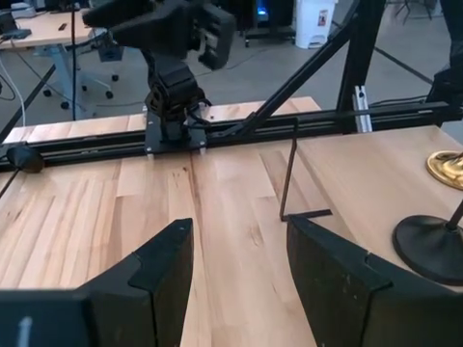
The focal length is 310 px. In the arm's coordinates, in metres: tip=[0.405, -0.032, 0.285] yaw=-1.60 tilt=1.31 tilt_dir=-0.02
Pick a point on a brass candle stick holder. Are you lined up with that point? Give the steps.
Brass candle stick holder: pixel (454, 167)
Spot straight below the gripper: below the picture
Offset right in the picture ≈ 0.244 m
Offset up in the picture ≈ 0.201 m
Picture right, in the arm's axes = (cos(yaw), sin(yaw)) = (cos(-1.60), sin(-1.60)) = (-0.029, -1.000)
Picture up, in the arm's axes = (-sin(yaw), cos(yaw)) = (1.000, -0.029)
Move = offset right · picture right + offset up · picture up = 0.244 · (-0.029, -1.000) + 0.201 · (1.000, -0.029) = (0.194, -0.250) m
Target = tip + move = (0.405, -0.032) + (0.194, -0.250) = (0.599, -0.282) m
Distance to move = √(0.194² + (-0.250)²) = 0.316 m
Lined up (within 0.02 m)? 0.316 ≥ 0.02, so no
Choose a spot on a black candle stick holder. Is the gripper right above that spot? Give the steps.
Black candle stick holder: pixel (439, 250)
Spot straight below the gripper: below the picture
Offset right in the picture ≈ 0.163 m
Offset up in the picture ≈ 0.091 m
Picture right, in the arm's axes = (cos(yaw), sin(yaw)) = (cos(-1.60), sin(-1.60)) = (-0.029, -1.000)
Picture up, in the arm's axes = (-sin(yaw), cos(yaw)) = (1.000, -0.029)
Move = offset right · picture right + offset up · picture up = 0.163 · (-0.029, -1.000) + 0.091 · (1.000, -0.029) = (0.086, -0.166) m
Target = tip + move = (0.405, -0.032) + (0.086, -0.166) = (0.491, -0.198) m
Distance to move = √(0.086² + (-0.166)²) = 0.187 m
Lined up (within 0.02 m)? 0.187 ≥ 0.02, so no
